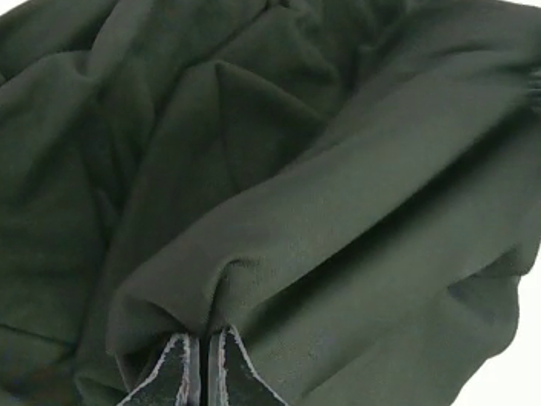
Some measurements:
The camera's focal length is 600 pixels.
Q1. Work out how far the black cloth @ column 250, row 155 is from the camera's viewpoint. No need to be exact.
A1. Approximately 9 in

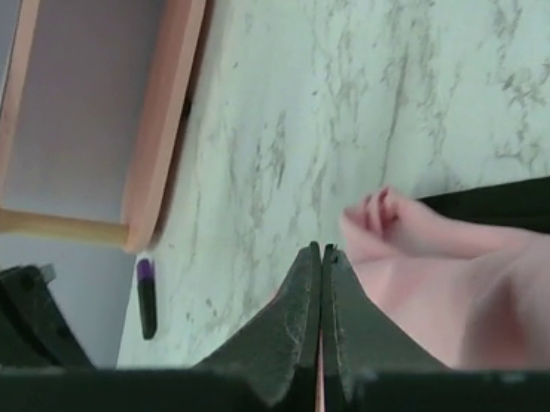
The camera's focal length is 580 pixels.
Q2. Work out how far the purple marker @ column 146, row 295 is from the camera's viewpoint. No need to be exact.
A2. Approximately 28 in

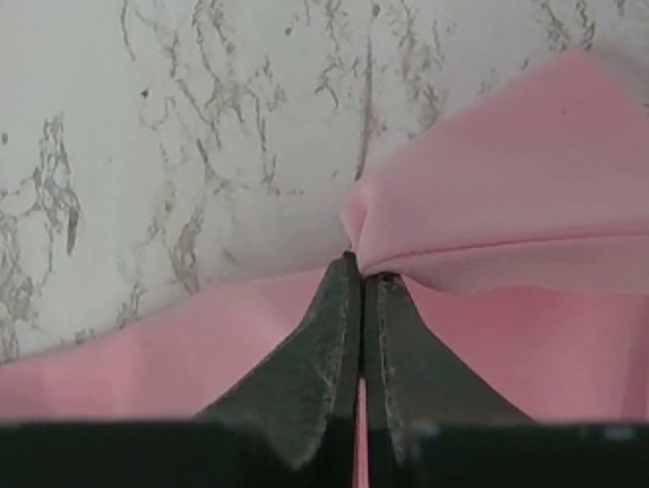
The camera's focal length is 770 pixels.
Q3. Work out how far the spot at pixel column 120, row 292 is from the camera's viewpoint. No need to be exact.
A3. Approximately 13 in

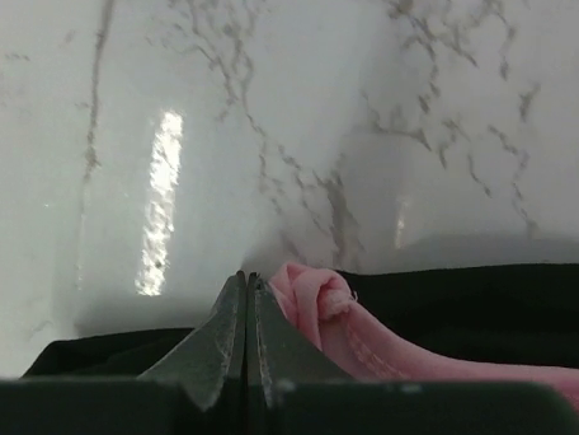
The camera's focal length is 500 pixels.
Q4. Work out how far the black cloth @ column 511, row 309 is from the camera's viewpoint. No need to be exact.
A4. Approximately 6 in

